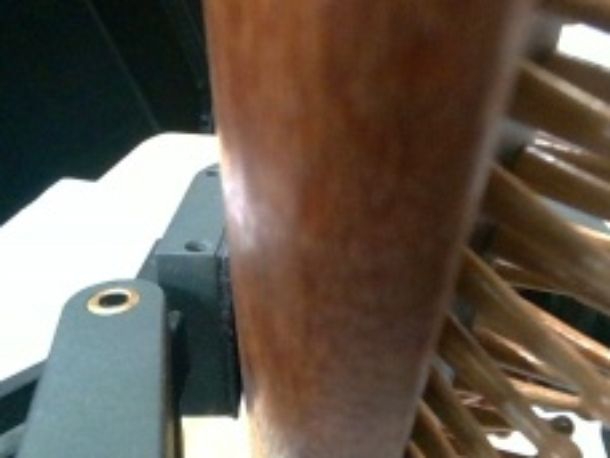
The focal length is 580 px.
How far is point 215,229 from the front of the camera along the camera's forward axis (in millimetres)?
89

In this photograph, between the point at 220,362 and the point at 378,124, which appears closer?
the point at 378,124

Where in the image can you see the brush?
(362,164)

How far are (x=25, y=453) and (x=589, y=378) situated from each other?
5.6 centimetres

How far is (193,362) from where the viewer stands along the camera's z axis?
0.087 metres

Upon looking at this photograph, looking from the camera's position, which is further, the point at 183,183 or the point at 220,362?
the point at 183,183

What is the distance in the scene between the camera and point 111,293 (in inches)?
3.11

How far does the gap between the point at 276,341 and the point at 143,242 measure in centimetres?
35.1

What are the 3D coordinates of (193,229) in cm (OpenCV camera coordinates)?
(-1.7, 0.0, 8.8)

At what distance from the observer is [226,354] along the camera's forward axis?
0.087m

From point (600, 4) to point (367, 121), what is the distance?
21 millimetres

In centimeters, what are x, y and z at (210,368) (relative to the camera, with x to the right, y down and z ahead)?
(-1.4, 2.1, 8.7)

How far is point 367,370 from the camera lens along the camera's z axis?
0.063 meters

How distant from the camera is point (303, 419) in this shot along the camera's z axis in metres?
0.070

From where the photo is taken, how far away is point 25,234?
45.7cm

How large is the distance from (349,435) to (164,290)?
33 mm

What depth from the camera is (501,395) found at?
0.219ft

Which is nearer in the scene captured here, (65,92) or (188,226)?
(188,226)
